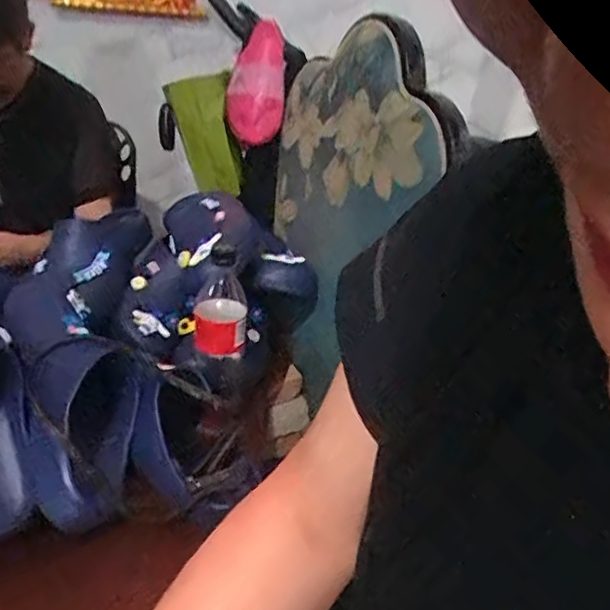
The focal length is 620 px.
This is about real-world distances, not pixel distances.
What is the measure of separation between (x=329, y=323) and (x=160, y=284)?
277mm

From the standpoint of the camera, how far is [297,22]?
139.4 cm

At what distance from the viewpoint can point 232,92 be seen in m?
1.35

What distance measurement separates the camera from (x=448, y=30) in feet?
5.37

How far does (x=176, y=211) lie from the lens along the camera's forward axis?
939mm

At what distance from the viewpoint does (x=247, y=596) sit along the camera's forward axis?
1.254 feet

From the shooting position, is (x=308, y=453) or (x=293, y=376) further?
(x=293, y=376)

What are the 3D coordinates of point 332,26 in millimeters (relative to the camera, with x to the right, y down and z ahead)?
(66, -666, 1471)

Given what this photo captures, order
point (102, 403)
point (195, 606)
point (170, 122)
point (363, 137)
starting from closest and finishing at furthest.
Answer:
point (195, 606)
point (102, 403)
point (363, 137)
point (170, 122)

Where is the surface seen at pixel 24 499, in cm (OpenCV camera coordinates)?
(-27.8, 19.3, 61.0)

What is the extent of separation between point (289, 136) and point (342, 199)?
0.20 metres

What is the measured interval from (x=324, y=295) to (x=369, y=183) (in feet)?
0.74

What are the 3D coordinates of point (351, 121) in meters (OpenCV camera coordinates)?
(0.063, -0.249, 0.835)

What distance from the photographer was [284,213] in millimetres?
1034

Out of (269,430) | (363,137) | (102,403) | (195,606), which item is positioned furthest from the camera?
(269,430)

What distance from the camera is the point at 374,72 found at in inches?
31.37

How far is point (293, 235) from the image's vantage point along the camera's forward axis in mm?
1016

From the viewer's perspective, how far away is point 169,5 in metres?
1.72

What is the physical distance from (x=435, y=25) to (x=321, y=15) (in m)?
0.35

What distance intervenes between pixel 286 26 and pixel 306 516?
48.66 inches

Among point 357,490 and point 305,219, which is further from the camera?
point 305,219

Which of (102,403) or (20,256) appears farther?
(20,256)

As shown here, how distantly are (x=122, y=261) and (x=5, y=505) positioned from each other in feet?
1.40
